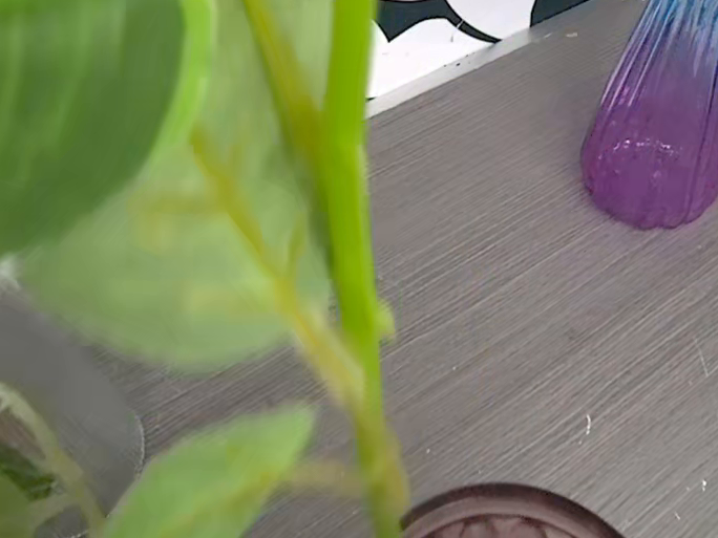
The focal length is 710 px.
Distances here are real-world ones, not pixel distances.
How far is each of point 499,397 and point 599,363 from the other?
0.073 meters

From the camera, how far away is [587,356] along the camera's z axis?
471 mm

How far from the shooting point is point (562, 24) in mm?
695

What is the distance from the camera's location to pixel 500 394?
46.2cm

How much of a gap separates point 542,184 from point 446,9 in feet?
0.632

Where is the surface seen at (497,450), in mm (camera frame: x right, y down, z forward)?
(89, 104, 441)

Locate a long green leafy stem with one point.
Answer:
[354, 153]

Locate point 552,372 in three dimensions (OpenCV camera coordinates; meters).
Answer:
(0.132, 0.064, 0.467)

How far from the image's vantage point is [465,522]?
21.4cm

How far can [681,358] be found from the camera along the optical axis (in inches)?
18.19

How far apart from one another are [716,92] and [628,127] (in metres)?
0.062

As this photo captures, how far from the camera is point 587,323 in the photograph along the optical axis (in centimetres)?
48.4

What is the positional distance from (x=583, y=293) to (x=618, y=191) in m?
0.079

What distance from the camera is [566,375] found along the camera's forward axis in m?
0.465

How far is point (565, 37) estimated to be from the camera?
26.02 inches
